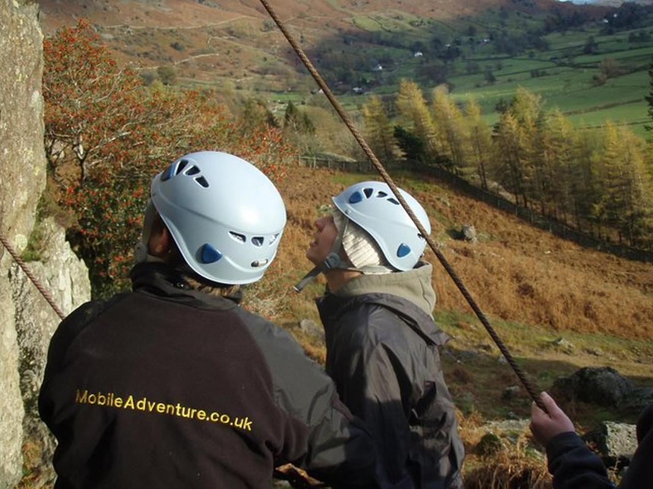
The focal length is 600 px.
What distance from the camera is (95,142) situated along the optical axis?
43.1 ft

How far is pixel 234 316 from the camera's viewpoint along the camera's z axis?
7.02ft

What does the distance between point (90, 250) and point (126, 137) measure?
9.18ft

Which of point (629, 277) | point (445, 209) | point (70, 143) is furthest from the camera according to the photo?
point (445, 209)

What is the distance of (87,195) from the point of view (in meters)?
12.5

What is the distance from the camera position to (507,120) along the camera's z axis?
177 ft

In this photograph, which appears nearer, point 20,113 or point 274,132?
point 20,113

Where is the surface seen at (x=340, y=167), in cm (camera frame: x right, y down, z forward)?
(126, -692, 5387)

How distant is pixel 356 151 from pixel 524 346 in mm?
41939

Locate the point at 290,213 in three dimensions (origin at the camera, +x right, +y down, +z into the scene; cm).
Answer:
(-204, -178, 3376)

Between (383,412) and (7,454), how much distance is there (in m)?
4.38

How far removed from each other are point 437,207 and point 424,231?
43.8 m

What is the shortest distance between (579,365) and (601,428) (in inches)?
578

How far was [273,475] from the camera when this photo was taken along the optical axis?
2400 millimetres

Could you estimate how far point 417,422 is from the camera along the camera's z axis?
307cm

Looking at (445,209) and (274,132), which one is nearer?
(274,132)

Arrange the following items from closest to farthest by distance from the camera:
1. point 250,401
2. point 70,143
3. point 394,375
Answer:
point 250,401 < point 394,375 < point 70,143

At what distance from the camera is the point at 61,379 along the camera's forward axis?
2011mm

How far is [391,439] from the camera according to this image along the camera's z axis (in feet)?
9.21

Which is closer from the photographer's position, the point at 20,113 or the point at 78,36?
the point at 20,113

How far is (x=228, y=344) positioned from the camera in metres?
2.06

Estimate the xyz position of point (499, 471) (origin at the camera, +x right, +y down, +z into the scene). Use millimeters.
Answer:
(2018, 2659, 7021)

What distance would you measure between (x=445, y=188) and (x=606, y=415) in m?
37.7
